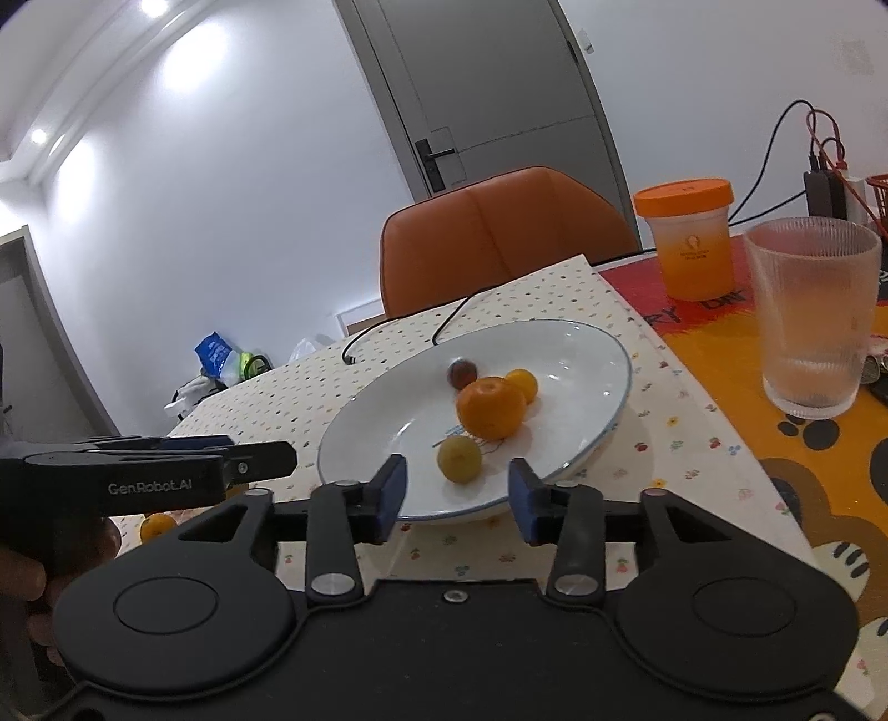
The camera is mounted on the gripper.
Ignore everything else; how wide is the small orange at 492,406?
1.7 inches
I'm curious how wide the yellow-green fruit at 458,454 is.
1.0 inches
